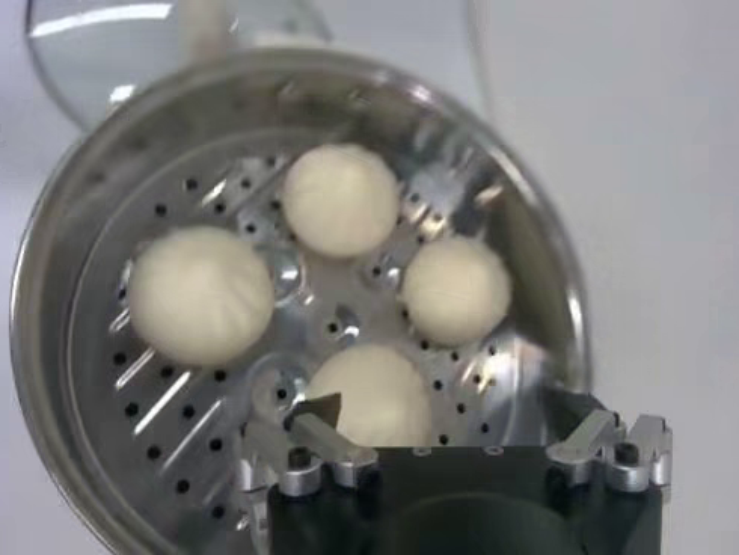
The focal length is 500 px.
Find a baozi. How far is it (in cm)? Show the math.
Pixel: (341, 199)
Edge pixels: (283, 205), (398, 197)
Apparent size = sqrt((398 - 283)^2 + (205 - 197)^2) = 115 px
Physical size: about 7.5 cm
Distance from the camera = focal length * physical size / apparent size = 500 * 7.5 / 115 = 32.6 cm
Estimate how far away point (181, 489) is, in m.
0.26
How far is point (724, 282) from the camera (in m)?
0.44
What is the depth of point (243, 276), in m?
0.27
